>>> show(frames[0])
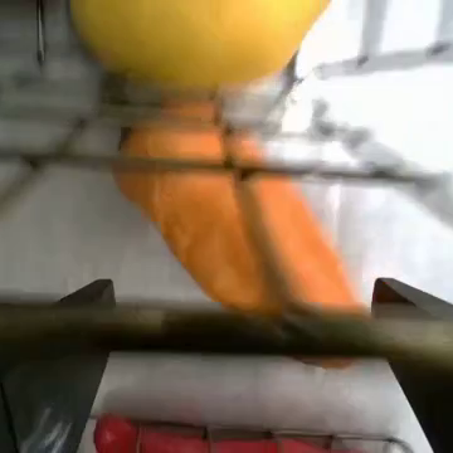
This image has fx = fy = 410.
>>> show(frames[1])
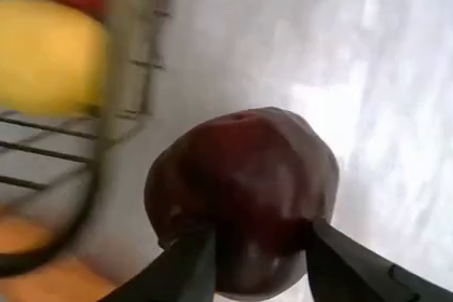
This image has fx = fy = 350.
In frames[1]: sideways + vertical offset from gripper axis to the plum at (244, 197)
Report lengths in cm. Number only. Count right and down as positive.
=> -0.6, -1.7
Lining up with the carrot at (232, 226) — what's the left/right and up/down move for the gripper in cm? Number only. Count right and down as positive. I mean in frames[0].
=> -0.2, -1.1
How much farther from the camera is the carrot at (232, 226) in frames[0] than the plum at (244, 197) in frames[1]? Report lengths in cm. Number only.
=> 3.4
